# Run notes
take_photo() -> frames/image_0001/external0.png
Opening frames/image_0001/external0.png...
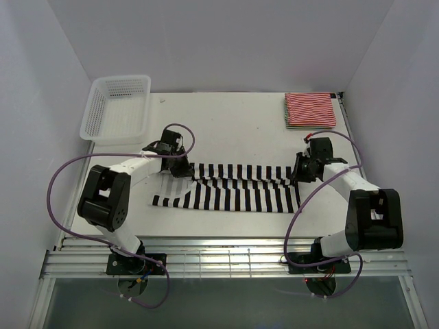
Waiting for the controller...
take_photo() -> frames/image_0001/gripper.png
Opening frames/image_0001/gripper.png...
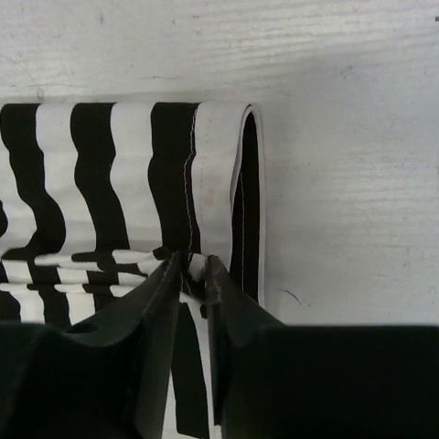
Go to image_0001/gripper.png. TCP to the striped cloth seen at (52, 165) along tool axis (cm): 4.7
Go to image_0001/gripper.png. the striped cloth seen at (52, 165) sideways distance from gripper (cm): 6.8 left
